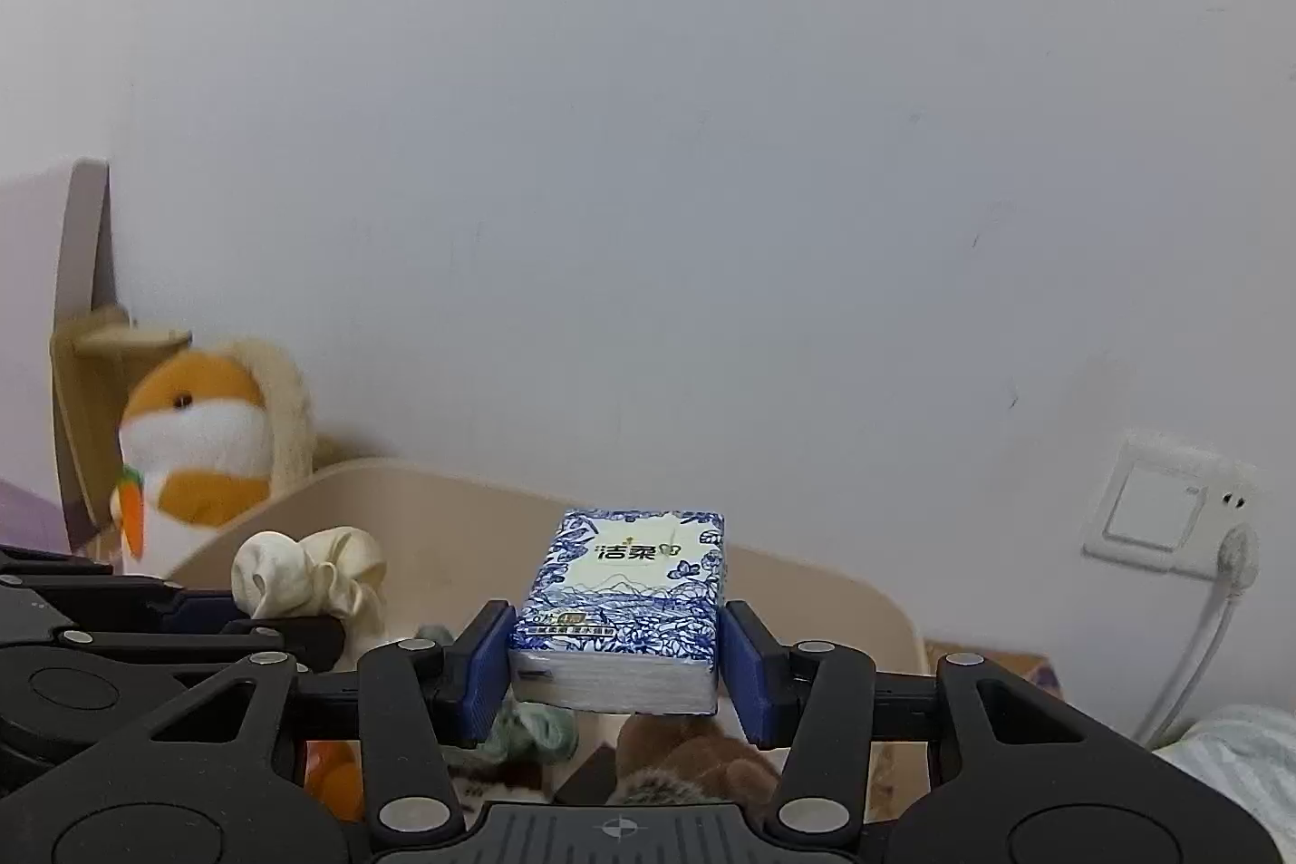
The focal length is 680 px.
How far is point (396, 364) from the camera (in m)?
0.436
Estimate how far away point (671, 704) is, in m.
0.129
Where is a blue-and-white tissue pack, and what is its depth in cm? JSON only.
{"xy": [628, 606], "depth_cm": 13.7}
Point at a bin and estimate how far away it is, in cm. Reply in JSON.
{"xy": [823, 586], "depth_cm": 29.2}
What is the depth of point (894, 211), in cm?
33.4
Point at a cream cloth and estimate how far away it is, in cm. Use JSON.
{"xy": [305, 569], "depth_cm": 19.3}
